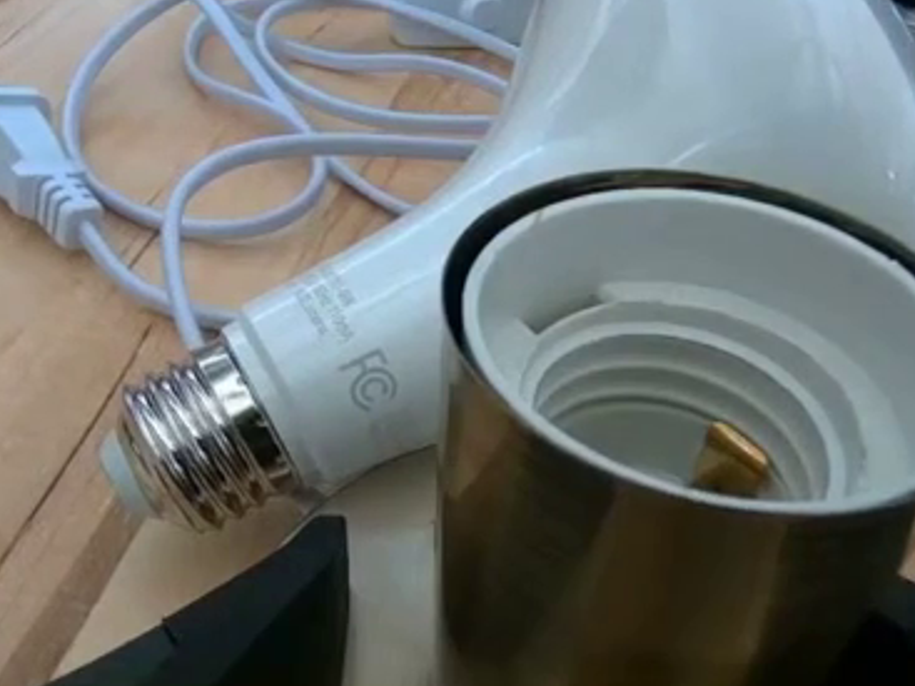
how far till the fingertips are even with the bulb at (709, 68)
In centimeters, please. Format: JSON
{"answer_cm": 3.1}
